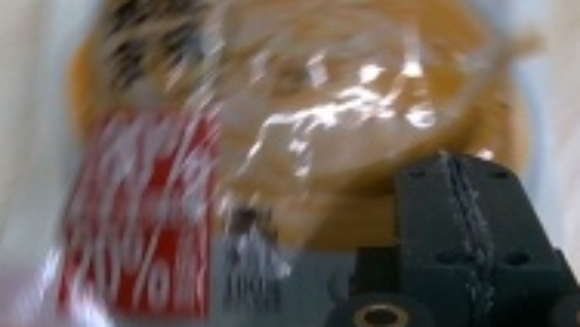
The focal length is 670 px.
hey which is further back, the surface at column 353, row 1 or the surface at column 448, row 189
Comparing the surface at column 353, row 1 with the surface at column 448, row 189, the object at greater depth is the surface at column 353, row 1.
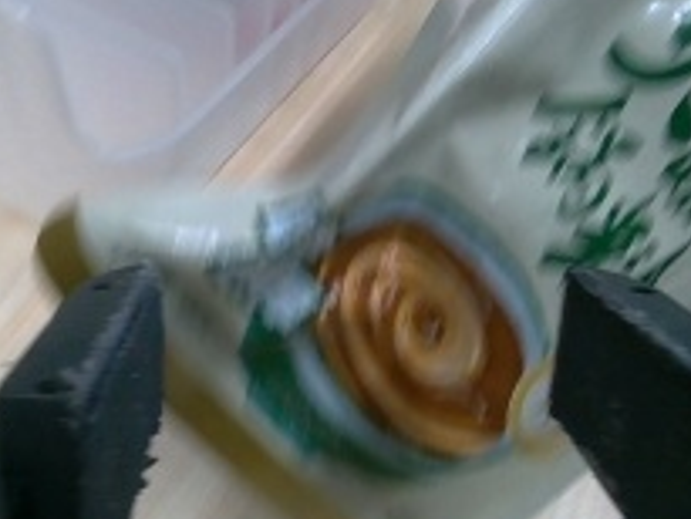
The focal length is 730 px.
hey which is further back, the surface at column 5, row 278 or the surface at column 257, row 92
Comparing the surface at column 5, row 278 with the surface at column 257, row 92, the object at greater depth is the surface at column 257, row 92.
